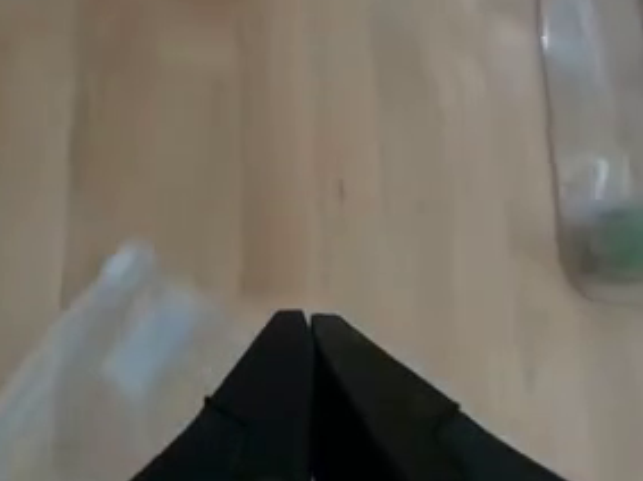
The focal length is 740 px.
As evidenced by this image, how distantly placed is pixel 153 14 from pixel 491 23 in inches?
9.16

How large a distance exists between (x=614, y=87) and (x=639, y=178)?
2.62 inches

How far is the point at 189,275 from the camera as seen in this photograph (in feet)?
1.13

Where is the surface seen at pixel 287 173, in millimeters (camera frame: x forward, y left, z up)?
(384, 19, 35)

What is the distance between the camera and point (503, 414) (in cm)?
41.9

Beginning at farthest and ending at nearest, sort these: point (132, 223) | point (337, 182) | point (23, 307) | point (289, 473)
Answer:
1. point (337, 182)
2. point (132, 223)
3. point (23, 307)
4. point (289, 473)

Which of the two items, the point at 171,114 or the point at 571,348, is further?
the point at 571,348

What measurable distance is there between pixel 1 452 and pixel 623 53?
0.49 meters

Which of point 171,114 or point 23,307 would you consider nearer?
point 23,307

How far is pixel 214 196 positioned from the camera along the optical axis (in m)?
0.36

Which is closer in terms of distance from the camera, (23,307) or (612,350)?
(23,307)

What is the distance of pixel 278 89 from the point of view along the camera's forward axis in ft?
1.29

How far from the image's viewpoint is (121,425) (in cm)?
31.2

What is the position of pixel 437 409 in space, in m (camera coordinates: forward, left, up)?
(0.074, -0.011, -0.016)

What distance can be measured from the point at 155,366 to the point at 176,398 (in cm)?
1.7

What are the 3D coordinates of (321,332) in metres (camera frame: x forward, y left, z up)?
(0.099, 0.000, -0.012)

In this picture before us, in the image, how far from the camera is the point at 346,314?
382 millimetres

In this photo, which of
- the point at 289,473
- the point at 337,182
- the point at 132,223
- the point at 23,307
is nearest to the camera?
the point at 289,473

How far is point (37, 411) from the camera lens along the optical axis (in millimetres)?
295

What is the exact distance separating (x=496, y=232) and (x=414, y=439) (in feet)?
1.28

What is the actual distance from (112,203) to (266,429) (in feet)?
0.92

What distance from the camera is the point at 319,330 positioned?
0.325ft

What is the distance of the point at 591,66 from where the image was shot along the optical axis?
1.739 feet
